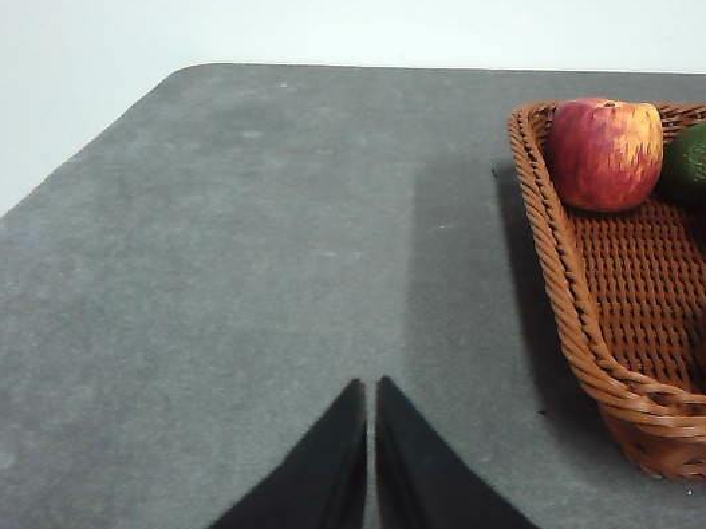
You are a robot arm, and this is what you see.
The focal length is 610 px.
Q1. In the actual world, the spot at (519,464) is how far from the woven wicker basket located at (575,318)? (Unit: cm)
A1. 6.6 cm

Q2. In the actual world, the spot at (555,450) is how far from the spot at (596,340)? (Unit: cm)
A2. 6.2 cm

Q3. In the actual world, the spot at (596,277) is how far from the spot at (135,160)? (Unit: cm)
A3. 36.0 cm

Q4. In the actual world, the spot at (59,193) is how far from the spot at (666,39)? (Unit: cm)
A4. 63.0 cm

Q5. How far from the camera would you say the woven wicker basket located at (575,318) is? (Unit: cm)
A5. 23.0 cm

